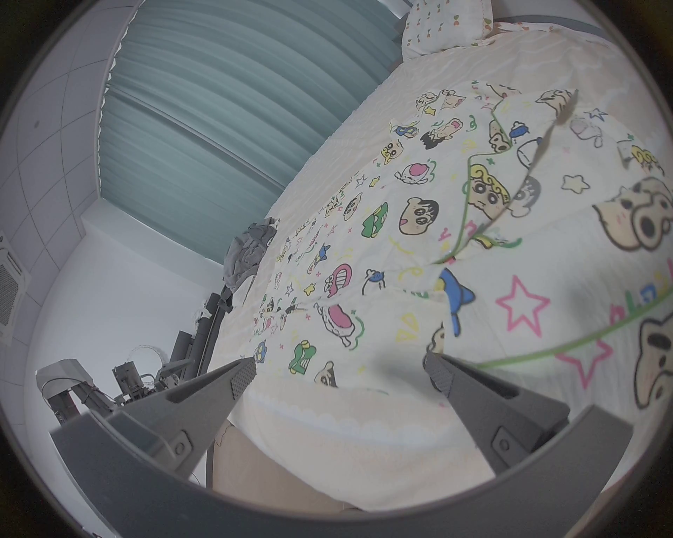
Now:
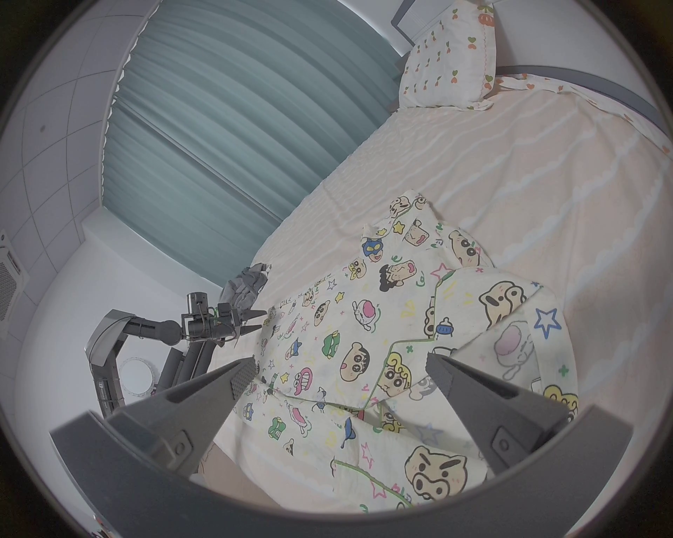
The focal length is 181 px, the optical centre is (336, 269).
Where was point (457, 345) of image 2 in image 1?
[540, 133]
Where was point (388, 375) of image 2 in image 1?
[478, 189]
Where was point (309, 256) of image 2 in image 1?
[326, 183]
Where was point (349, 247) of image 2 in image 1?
[373, 150]
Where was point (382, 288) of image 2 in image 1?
[429, 147]
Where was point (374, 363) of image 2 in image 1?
[447, 202]
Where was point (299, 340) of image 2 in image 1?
[326, 244]
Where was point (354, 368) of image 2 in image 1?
[419, 221]
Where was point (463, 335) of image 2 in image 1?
[540, 126]
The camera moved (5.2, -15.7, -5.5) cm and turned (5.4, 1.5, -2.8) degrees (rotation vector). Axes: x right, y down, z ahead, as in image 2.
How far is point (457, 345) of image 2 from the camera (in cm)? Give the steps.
Match in image 1: (540, 133)
Lens distortion: too large to triangulate
Estimated depth ~ 13.7 cm
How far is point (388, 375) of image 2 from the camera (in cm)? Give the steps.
Match in image 1: (478, 189)
Lens distortion: too large to triangulate
Estimated depth ~ 17.2 cm
